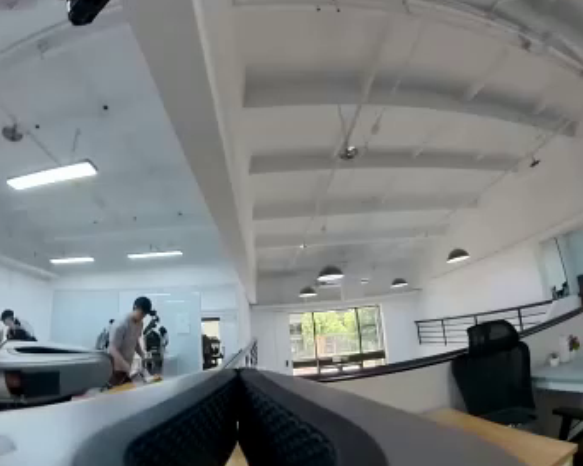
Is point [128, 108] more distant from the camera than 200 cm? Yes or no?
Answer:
Yes
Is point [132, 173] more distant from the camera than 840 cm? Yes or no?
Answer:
No
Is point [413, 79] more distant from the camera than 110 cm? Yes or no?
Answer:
Yes
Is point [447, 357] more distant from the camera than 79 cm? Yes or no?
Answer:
Yes
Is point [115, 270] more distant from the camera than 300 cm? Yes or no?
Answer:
Yes
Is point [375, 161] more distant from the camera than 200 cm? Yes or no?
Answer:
Yes
